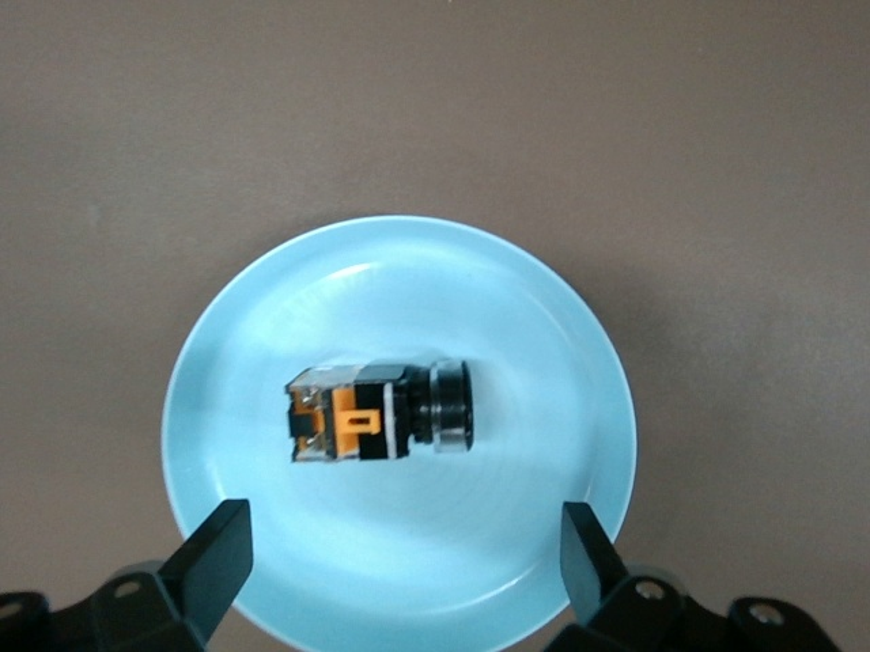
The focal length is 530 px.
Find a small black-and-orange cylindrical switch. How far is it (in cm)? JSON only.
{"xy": [381, 414], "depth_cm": 18.7}
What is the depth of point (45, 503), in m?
0.227
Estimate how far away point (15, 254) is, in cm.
21.4
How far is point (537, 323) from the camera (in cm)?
20.9
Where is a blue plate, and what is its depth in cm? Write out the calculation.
Position in the image: (245, 352)
Edge pixels: (162, 433), (635, 433)
Apparent size = 635 - 162 = 473 px
Real size ≈ 18.4 cm
Distance from the camera = focal length × real size / apparent size = 530 × 18.4 / 473 = 20.6 cm
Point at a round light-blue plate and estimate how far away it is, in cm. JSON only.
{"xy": [545, 328], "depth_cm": 20.9}
